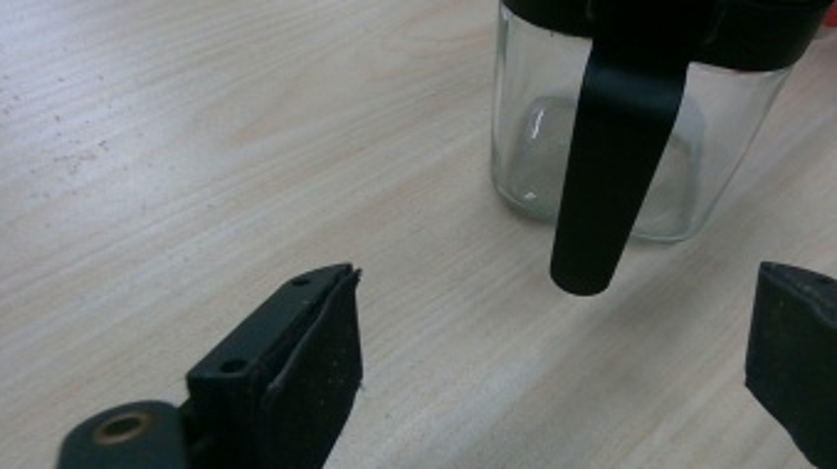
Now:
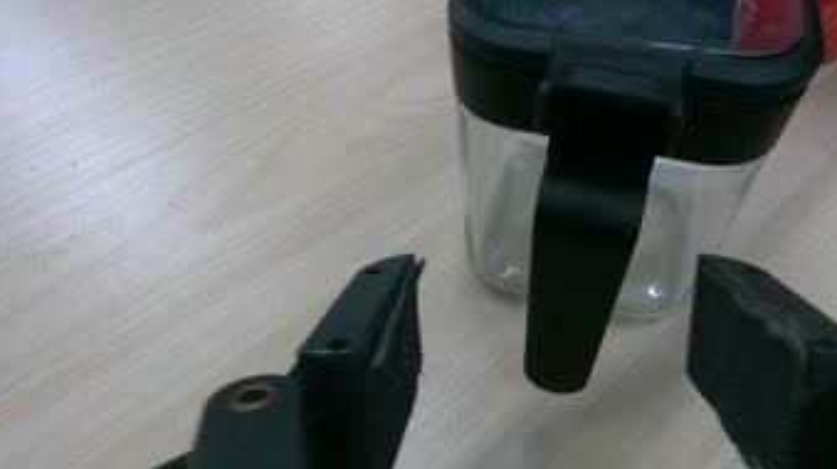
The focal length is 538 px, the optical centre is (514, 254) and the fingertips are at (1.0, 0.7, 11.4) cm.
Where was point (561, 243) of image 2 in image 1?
[600, 128]
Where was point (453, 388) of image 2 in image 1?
[473, 296]
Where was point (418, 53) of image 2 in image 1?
out of view
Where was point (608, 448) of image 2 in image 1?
[621, 354]
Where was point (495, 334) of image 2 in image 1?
[516, 250]
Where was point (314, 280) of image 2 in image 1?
[340, 195]
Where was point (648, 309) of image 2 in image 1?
[663, 233]
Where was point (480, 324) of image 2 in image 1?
[501, 241]
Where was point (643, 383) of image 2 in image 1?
[656, 300]
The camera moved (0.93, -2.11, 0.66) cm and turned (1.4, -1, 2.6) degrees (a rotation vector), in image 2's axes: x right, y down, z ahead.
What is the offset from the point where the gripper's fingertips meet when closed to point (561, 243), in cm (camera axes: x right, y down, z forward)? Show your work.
Same point in image 1: (600, 128)
Lens distortion: small
With the camera's turn undone = (600, 128) rotated by (-1.4, 1, -2.6) degrees = (604, 137)
Shift in y = 137 − 243 = -106 px
Pixels from centre = 137 − 254 = -117 px
Depth = (focal length × move down − pixels from centre × move ahead) ÷ shift = (538 × (-2.11) − (-117) × 0.66) ÷ (-106) = (-1135.18 − (-77.22)) ÷ (-106) = -1057.96 ÷ (-106) = 10.0 cm
Right of the camera = (x − centre x) × depth ÷ focal length = (561 − 514) × 10.0 ÷ 538 = 0.9 cm
Down from the camera = (y − centre y) × depth ÷ focal length = (243 − 254) × 10.0 ÷ 538 = -0.2 cm
Offset = (right, down, depth) − fingertips = (0.9, -0.2, 10.0) − (1.0, 0.7, 11.4) = (-0.1, -0.9, -1.4) cm
Would the fingertips close on that exact spot? maybe
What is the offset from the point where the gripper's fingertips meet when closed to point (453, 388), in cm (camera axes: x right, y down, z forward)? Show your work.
Same point in image 1: (473, 296)
Lens distortion: small
With the camera's turn undone = (473, 296) rotated by (-1.4, 1, -2.6) degrees = (485, 311)
Shift in y = 311 − 388 = -77 px
Pixels from centre = 311 − 254 = 57 px
Depth = (focal length × move down − pixels from centre × move ahead) ÷ shift = (538 × (-2.11) − 57 × 0.66) ÷ (-77) = (-1135.18 − 37.62) ÷ (-77) = -1172.8 ÷ (-77) = 15.2 cm
Right of the camera = (x − centre x) × depth ÷ focal length = (453 − 514) × 15.2 ÷ 538 = -1.7 cm
Down from the camera = (y − centre y) × depth ÷ focal length = (388 − 254) × 15.2 ÷ 538 = 3.8 cm
Offset = (right, down, depth) − fingertips = (-1.7, 3.8, 15.2) − (1.0, 0.7, 11.4) = (-2.7, 3.1, 3.8) cm
Would the fingertips close on that exact spot? no
